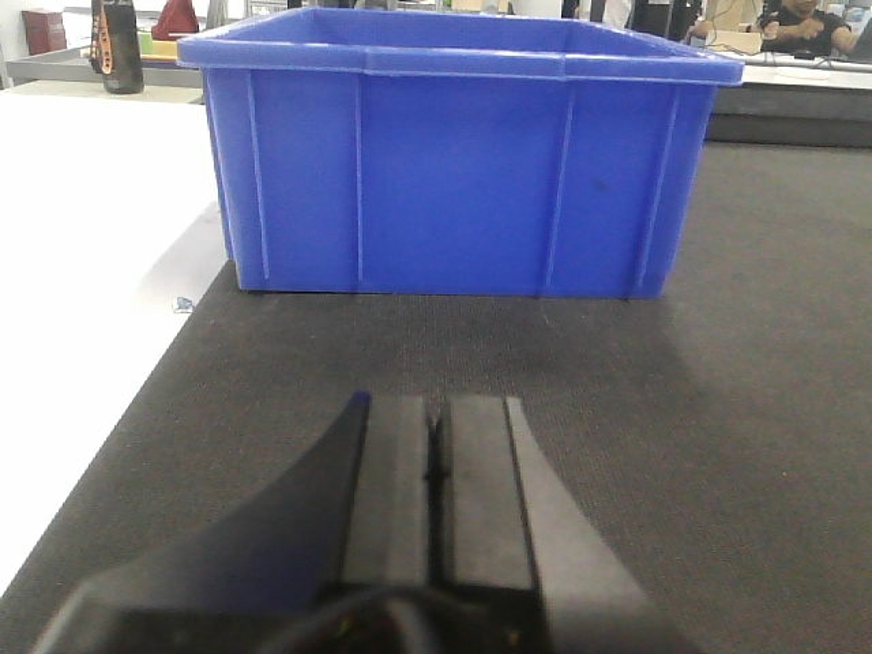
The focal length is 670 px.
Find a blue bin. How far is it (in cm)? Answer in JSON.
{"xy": [403, 150], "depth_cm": 44.0}
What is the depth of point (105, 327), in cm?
48.0
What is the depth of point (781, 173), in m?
0.88
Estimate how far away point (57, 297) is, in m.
0.52
